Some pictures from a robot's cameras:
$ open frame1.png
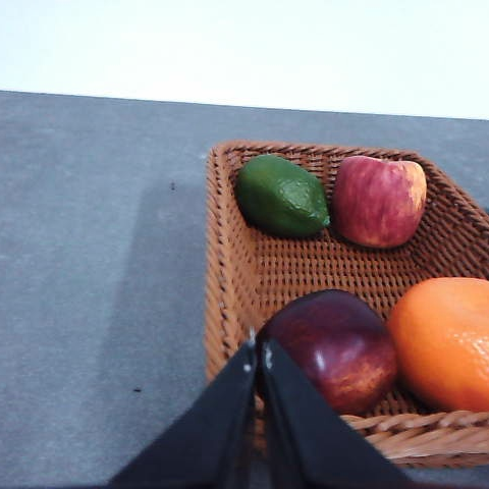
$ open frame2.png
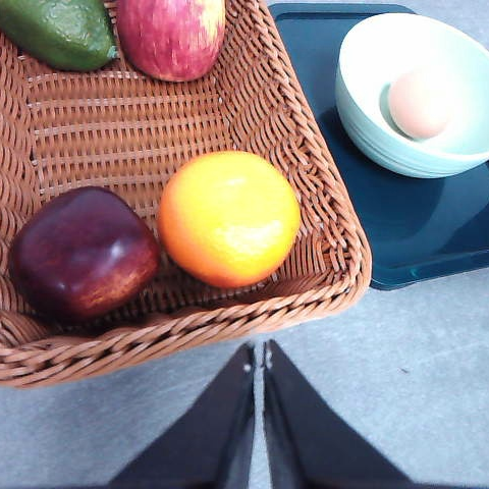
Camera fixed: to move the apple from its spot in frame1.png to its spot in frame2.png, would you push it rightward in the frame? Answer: no
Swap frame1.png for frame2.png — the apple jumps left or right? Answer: left
